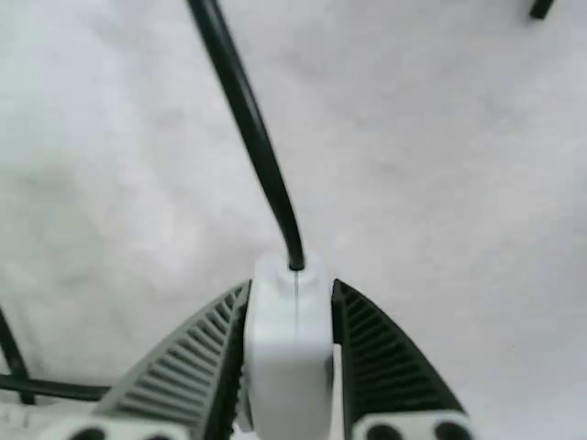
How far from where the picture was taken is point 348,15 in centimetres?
10.4

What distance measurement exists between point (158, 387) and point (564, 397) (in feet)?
0.516

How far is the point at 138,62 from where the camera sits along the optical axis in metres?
0.111

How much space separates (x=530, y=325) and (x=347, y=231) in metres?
0.075

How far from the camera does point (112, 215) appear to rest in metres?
0.131

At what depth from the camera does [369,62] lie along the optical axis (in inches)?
4.31

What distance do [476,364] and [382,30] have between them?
0.121 m

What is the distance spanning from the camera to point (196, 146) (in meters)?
0.120

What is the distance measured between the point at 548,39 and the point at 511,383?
0.121 m

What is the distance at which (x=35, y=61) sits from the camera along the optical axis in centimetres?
11.1

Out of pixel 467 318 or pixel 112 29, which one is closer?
pixel 112 29

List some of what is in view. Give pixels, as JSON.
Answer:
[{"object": "white plug", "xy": [289, 358]}, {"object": "cord", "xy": [249, 120]}]

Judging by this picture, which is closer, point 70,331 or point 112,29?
point 112,29

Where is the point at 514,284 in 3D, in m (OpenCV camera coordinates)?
(0.076, 0.023, 0.139)

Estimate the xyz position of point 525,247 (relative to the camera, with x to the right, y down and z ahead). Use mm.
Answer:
(76, 10, 133)

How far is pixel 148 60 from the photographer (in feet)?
0.362

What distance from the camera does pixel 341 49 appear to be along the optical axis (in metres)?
0.108
